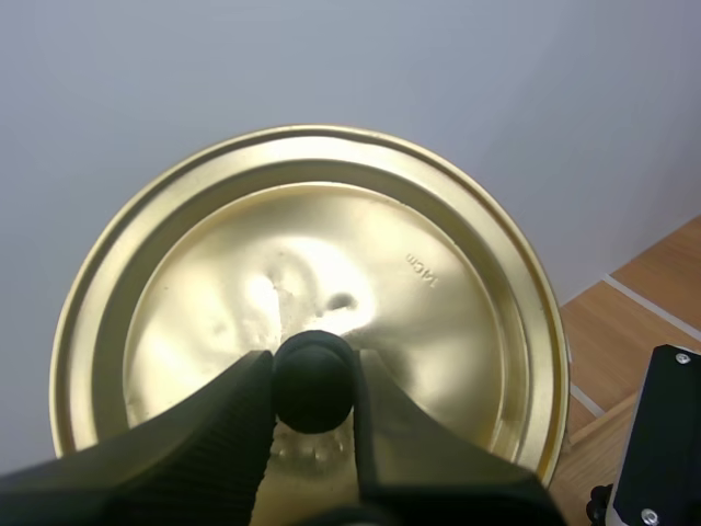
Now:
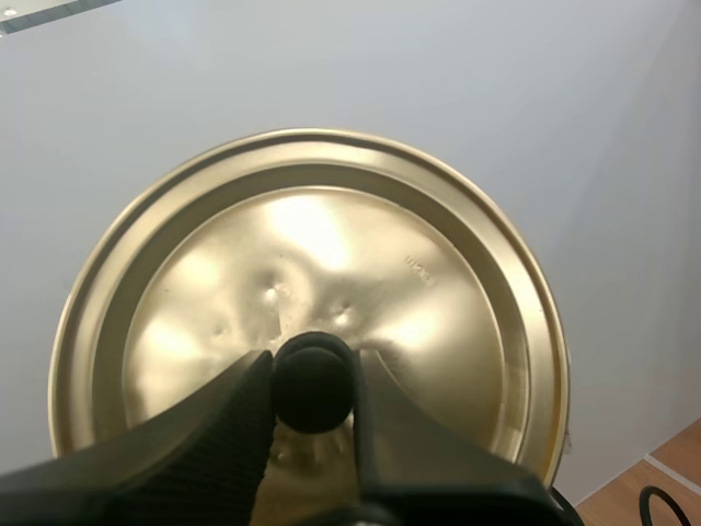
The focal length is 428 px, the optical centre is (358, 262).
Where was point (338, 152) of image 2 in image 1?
moved
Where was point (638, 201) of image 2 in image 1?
out of view
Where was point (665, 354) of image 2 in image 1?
[656, 169]
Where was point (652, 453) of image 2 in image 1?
[611, 273]
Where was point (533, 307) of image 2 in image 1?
moved
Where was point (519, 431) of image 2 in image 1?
moved
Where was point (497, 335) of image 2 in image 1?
moved
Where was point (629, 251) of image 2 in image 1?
[668, 21]
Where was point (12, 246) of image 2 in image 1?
out of view
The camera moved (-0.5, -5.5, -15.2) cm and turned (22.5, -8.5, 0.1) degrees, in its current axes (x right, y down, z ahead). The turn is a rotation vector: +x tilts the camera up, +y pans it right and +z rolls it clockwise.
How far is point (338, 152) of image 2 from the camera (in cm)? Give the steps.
Match in image 1: it moved, so can't triangulate
Depth ≈ 14.4 cm
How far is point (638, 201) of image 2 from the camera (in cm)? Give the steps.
Match in image 1: out of view, so can't triangulate
Depth ≈ 56.2 cm
